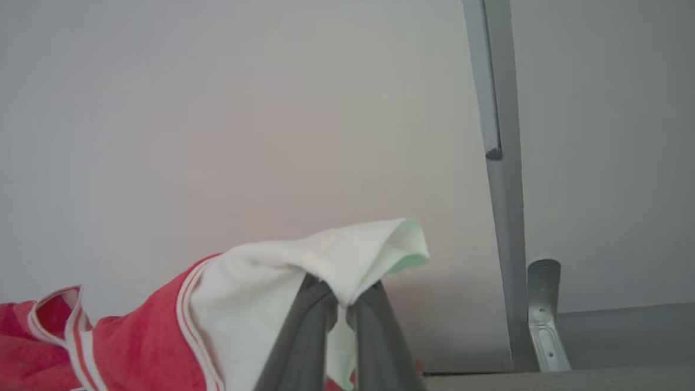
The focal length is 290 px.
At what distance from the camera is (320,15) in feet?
0.755

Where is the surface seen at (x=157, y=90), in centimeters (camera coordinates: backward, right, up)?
(-26.8, -18.1, 10.0)

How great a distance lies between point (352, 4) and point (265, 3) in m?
0.070

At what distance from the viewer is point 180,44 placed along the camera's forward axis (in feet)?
0.801

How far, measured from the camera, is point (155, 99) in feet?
0.898

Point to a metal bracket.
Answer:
[543,319]

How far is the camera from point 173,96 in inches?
10.66

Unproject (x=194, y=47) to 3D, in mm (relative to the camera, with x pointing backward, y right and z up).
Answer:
(-245, -133, 129)

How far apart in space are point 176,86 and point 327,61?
0.475 feet

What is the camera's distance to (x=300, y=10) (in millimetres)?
228

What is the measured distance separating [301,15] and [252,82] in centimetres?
7.1

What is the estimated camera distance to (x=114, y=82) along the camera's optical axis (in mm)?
267

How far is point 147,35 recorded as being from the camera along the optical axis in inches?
9.62

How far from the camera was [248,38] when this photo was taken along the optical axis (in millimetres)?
238

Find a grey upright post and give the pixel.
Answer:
(496, 158)

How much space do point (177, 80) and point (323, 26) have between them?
0.474ft
